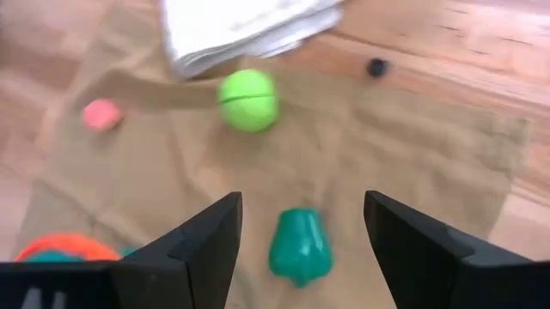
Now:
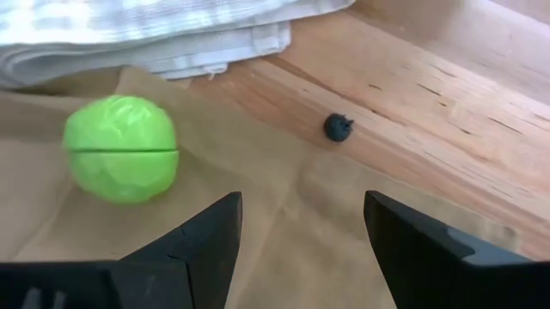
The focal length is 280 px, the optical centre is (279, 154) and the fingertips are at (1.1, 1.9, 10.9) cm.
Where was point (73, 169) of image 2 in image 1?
[222, 113]
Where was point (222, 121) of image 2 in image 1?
[301, 77]
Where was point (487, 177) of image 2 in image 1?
[501, 83]
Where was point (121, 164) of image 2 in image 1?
[249, 104]
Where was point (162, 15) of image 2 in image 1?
[260, 19]
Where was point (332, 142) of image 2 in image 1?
[375, 78]
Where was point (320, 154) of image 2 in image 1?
[367, 89]
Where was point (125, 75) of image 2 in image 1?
[242, 60]
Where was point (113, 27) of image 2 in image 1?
[235, 32]
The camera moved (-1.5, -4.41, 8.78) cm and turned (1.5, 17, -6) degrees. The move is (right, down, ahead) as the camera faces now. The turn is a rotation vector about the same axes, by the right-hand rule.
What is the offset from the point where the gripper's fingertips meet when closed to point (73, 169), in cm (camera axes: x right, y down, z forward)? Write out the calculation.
Match in image 1: (222, 113)
Lens distortion: small
With the camera's turn undone = (222, 113) rotated by (-1.5, -17, 6) degrees = (133, 105)
Disparity in y = 105 - 169 = -64 px
Pixels from centre = 105 - 154 = -49 px
Depth = (focal length * move down - pixels from centre * move ahead) / disparity = (280 * (-4.41) - (-49) * 8.78) / (-64) = (-1234.8 - (-430.22)) / (-64) = -804.58 / (-64) = 12.6 cm
Right of the camera = (x - centre x) * depth / focal length = (73 - 279) * 12.6 / 280 = -9.3 cm
Down from the camera = (y - centre y) * depth / focal length = (169 - 154) * 12.6 / 280 = 0.7 cm
Offset = (right, down, depth) - fingertips = (-9.3, 0.7, 12.6) - (1.1, 1.9, 10.9) = (-10.4, -1.2, 1.7) cm
Between the fingers? no
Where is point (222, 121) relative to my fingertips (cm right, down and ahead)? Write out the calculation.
Match in image 1: (301, 77)
Lens distortion: small
With the camera's turn undone = (301, 77) rotated by (-1.5, -17, 6) degrees = (225, 82)
Disparity in y = 82 - 121 = -39 px
Pixels from centre = 82 - 154 = -72 px
Depth = (focal length * move down - pixels from centre * move ahead) / disparity = (280 * (-4.41) - (-72) * 8.78) / (-39) = (-1234.8 - (-632.16)) / (-39) = -602.64 / (-39) = 15.5 cm
Right of the camera = (x - centre x) * depth / focal length = (222 - 279) * 15.5 / 280 = -3.2 cm
Down from the camera = (y - centre y) * depth / focal length = (121 - 154) * 15.5 / 280 = -1.8 cm
Offset = (right, down, depth) - fingertips = (-3.2, -1.8, 15.5) - (1.1, 1.9, 10.9) = (-4.3, -3.7, 4.6) cm
Between the fingers? no
